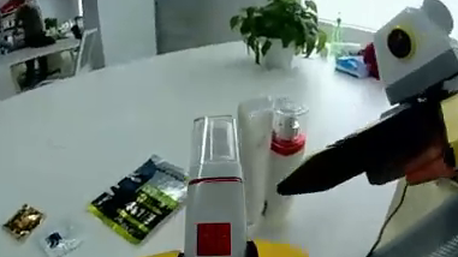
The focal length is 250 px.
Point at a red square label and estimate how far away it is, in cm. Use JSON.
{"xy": [213, 235], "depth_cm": 10.2}
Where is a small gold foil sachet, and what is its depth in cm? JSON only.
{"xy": [29, 217], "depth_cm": 32.4}
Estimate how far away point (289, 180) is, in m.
0.16
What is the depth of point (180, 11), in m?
3.37
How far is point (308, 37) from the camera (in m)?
0.86
